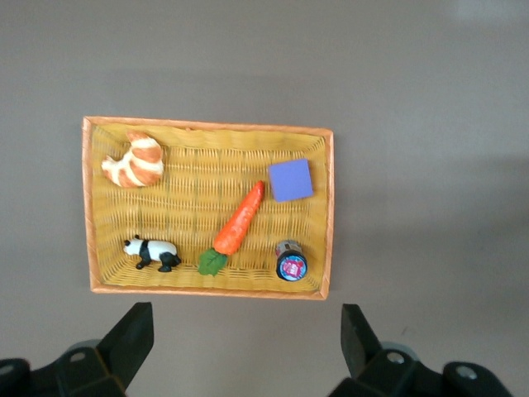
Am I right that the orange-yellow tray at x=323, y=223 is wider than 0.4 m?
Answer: Nope
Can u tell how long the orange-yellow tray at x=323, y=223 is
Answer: It's about 39.8 cm long.
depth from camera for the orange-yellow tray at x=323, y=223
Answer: Roughly 53.1 cm from the viewpoint.
